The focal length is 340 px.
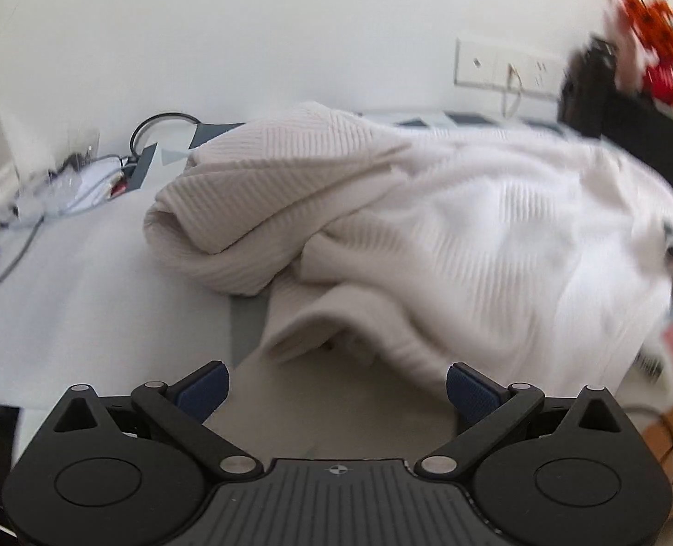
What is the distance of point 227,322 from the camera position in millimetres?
230

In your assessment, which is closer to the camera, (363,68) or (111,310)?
(111,310)

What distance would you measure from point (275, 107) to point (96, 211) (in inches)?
13.55

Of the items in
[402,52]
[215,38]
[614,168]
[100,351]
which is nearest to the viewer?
[100,351]

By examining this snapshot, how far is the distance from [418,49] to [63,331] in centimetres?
65.2

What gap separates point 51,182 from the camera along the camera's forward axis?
0.435 m

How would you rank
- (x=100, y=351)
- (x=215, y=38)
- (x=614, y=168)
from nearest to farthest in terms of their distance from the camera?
(x=100, y=351), (x=614, y=168), (x=215, y=38)

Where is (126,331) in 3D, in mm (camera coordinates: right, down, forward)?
(-157, 43, 222)

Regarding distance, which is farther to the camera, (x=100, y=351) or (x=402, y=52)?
(x=402, y=52)

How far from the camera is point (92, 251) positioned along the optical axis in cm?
29.8

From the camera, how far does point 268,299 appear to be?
9.66 inches

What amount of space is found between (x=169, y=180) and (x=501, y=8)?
0.664 meters

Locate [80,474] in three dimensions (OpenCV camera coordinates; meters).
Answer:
(-0.050, 0.039, 0.044)

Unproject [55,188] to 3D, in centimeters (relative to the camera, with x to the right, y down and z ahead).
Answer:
(-47.5, -14.7, 42.3)

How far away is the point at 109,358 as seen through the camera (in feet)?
0.662

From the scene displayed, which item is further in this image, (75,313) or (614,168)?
(614,168)

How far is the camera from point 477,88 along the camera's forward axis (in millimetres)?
569

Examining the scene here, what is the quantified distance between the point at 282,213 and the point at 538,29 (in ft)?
2.298

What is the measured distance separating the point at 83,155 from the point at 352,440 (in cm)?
65.8

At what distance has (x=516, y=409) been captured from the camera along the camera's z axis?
0.077m

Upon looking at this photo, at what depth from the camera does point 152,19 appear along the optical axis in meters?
0.383

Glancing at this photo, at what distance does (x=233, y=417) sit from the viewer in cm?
17.7

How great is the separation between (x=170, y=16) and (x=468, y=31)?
52.2 cm
